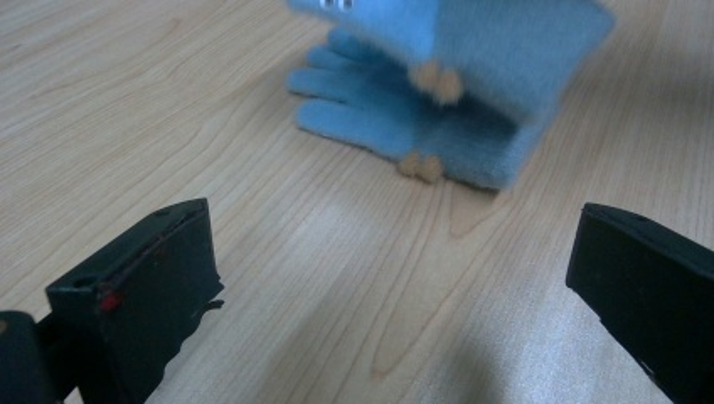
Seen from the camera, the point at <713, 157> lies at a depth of 16.5 centimeters.
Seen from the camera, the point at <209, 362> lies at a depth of 11.5 centimeters.
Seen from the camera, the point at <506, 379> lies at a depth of 11.1 centimeters.
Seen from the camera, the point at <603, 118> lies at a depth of 18.1 centimeters.
